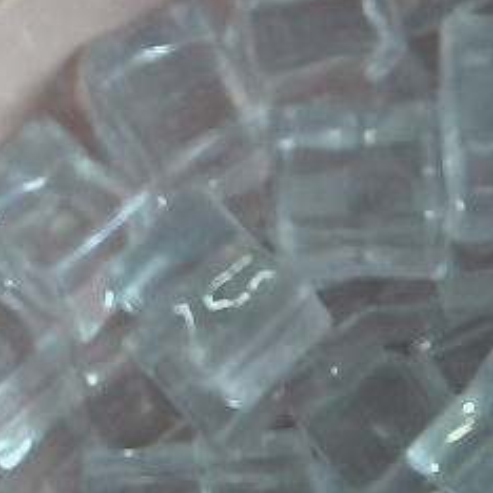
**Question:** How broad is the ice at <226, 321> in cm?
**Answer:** 2.9 centimetres

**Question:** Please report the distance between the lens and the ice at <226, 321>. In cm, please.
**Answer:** 13.9 centimetres

